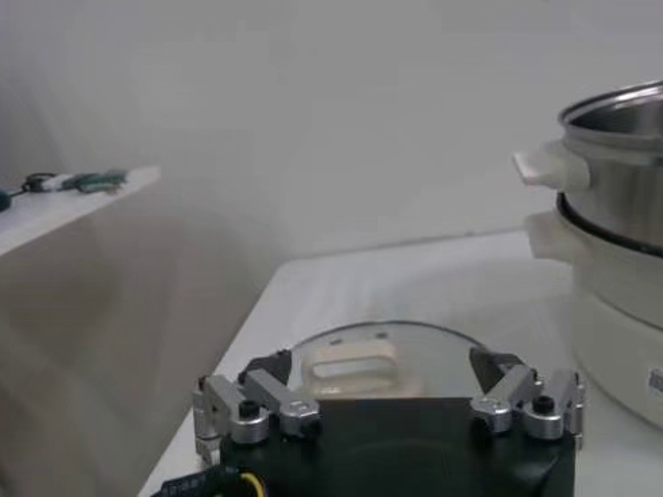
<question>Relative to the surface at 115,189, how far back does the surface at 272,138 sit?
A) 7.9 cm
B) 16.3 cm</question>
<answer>B)</answer>
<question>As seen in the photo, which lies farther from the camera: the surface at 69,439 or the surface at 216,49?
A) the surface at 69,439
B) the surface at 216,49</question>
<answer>A)</answer>
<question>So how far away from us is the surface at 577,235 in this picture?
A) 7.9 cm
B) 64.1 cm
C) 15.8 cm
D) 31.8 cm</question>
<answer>D)</answer>
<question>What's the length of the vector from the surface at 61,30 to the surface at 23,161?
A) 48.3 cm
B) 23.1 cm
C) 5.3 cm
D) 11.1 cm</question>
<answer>B)</answer>
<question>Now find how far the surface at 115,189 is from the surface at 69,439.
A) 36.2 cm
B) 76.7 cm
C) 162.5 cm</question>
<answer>B)</answer>
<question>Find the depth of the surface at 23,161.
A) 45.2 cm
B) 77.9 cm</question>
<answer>B)</answer>
